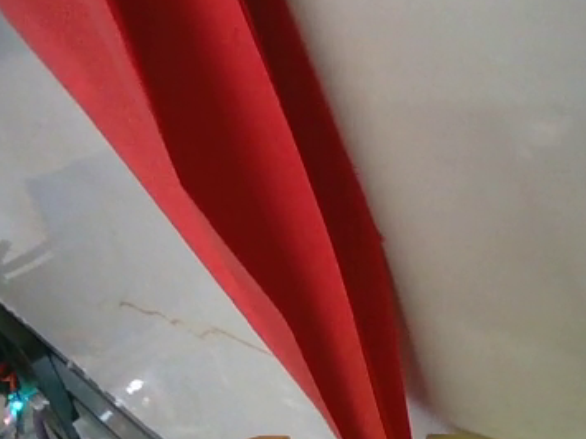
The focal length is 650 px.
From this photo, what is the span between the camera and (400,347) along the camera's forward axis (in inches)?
3.63

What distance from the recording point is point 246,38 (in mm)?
80

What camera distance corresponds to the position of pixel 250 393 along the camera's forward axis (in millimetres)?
147

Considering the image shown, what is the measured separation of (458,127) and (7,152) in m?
0.182

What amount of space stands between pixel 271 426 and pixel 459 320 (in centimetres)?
8.0

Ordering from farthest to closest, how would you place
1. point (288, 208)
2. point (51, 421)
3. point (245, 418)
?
point (51, 421), point (245, 418), point (288, 208)

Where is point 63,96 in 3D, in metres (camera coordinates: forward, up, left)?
(0.151, 0.028, 0.051)

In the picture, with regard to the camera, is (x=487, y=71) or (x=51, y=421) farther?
(x=51, y=421)

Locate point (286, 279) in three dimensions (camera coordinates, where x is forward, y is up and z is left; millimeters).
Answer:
(95, -9, 1)

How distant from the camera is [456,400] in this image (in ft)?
0.287

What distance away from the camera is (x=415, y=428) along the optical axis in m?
0.099

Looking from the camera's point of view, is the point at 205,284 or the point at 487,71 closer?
the point at 487,71

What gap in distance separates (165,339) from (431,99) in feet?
0.414

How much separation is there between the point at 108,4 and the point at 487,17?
0.198 ft

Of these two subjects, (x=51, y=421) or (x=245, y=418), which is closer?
(x=245, y=418)

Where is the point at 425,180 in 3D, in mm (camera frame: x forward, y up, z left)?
(73, 4, -15)

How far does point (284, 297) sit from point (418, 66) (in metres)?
0.042

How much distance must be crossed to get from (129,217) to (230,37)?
0.080 m

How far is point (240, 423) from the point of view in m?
0.161

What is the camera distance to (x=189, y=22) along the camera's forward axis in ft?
0.285

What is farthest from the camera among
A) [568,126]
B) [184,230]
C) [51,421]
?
[51,421]

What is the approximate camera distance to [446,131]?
0.067 metres

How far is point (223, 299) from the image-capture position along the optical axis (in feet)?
0.437
